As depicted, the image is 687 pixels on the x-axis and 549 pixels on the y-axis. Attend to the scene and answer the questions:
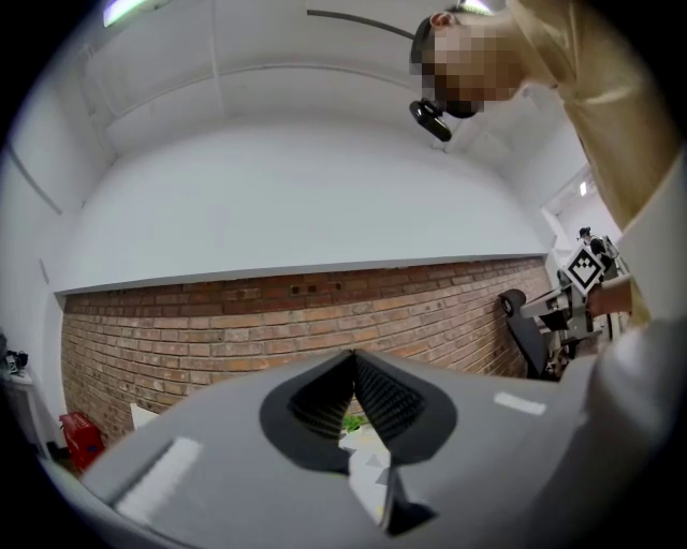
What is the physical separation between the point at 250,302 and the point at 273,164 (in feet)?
2.500

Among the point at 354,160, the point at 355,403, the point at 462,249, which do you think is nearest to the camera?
the point at 355,403

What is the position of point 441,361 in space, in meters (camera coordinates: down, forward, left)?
(0.449, 0.674, -0.479)

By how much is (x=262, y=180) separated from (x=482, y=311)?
4.947 feet

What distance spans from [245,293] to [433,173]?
154.1 cm

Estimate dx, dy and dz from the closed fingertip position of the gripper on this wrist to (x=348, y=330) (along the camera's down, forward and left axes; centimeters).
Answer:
(19.7, 55.4, -0.4)

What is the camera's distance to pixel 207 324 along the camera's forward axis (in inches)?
21.57

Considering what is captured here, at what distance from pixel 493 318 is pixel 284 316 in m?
1.270

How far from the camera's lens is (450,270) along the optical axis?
910 millimetres

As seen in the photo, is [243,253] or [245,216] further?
[245,216]

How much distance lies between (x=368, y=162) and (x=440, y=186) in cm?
58.7

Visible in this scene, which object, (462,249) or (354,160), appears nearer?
(462,249)

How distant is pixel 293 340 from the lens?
1.987ft

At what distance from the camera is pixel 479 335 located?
77.2cm

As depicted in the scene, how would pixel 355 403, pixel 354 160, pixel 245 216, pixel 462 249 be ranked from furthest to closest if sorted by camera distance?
pixel 354 160
pixel 462 249
pixel 245 216
pixel 355 403

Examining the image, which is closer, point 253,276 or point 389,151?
point 253,276

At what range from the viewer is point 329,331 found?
2.123 ft

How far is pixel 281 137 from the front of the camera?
2.957ft

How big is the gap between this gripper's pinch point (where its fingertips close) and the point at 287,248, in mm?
562

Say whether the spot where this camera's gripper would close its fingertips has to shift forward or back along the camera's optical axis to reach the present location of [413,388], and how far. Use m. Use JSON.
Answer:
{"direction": "back", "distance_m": 0.054}

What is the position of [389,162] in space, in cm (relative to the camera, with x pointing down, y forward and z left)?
(-78.8, 100.2, -31.1)

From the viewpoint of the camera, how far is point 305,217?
0.672m

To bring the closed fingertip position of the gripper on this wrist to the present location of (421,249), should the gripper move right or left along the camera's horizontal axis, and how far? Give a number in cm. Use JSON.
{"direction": "right", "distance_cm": 36.0}

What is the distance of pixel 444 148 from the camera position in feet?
4.498

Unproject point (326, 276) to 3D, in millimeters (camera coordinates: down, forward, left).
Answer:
(18, 743, 87)

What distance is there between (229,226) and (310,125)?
1119 mm

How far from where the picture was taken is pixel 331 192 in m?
0.761
